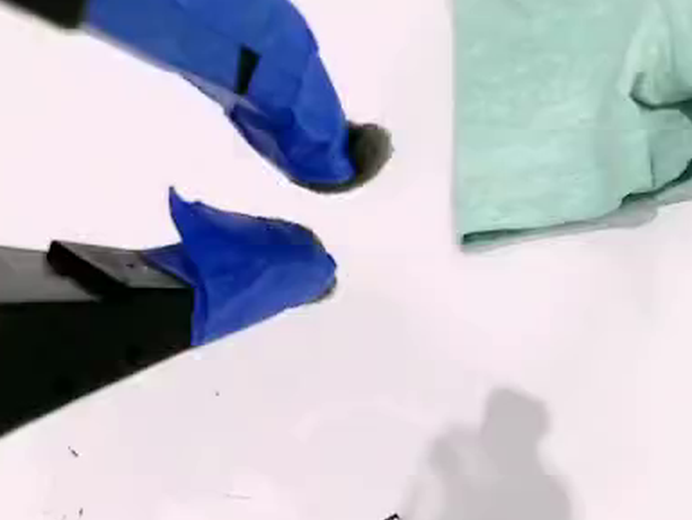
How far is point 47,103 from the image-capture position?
0.27 m

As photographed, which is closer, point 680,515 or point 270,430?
point 680,515

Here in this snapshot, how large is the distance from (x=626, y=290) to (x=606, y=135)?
3.3cm

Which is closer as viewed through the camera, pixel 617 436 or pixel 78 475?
pixel 617 436

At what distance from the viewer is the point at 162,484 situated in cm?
22.4

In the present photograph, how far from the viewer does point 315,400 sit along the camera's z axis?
7.68 inches

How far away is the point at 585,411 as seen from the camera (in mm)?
155

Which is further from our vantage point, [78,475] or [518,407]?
[78,475]

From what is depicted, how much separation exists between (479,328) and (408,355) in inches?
0.80

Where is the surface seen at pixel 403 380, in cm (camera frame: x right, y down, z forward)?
(1.5, 3.1, 18.1)

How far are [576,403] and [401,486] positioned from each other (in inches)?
1.98

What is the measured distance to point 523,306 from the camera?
0.542 ft

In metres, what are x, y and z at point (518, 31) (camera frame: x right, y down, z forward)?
(0.038, -0.050, 0.160)

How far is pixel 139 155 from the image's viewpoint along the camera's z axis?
241 millimetres

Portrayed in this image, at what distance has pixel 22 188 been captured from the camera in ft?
0.90

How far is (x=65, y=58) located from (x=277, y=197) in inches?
4.72

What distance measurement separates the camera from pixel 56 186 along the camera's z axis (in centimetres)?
26.3

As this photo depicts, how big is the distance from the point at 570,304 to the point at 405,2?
0.09 meters

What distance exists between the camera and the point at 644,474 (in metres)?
0.15

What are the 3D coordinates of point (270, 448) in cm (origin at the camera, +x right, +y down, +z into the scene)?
(-2.2, 5.5, 20.2)

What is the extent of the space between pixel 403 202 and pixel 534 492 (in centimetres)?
7.8
